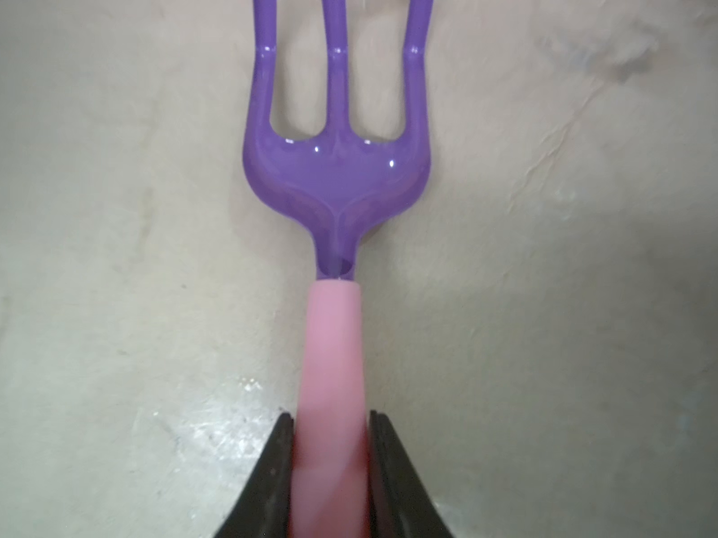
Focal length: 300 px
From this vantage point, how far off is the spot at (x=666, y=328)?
4.9 in.
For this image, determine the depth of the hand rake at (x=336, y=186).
4.8 in.
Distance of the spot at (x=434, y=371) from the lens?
4.9 in.
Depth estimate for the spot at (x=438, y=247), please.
5.1 in.
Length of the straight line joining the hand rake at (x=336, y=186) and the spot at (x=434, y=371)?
3.2 in.
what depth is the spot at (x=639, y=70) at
5.3 in.
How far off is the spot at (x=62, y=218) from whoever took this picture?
5.4 in.
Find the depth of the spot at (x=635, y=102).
5.3 in.
